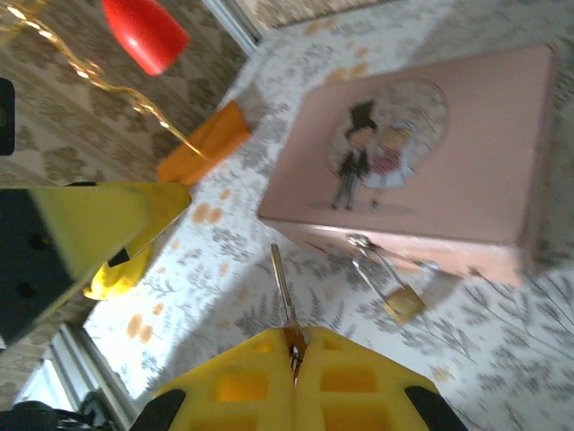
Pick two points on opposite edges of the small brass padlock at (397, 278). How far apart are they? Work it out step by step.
Actual size ~ 7.6 cm
Edges: (370, 241), (421, 311)
Size in the image = sqrt((421 - 370)**2 + (311 - 241)**2) = 87 px
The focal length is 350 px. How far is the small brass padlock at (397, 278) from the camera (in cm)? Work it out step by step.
Depth = focal length * actual size / size in the image = 350 * 7.6 / 87 = 30.6 cm
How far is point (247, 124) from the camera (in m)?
0.630
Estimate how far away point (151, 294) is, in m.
0.556
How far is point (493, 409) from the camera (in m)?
0.251
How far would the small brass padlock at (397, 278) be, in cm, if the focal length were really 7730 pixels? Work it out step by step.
Depth = focal length * actual size / size in the image = 7730 * 7.6 / 87 = 675.3 cm
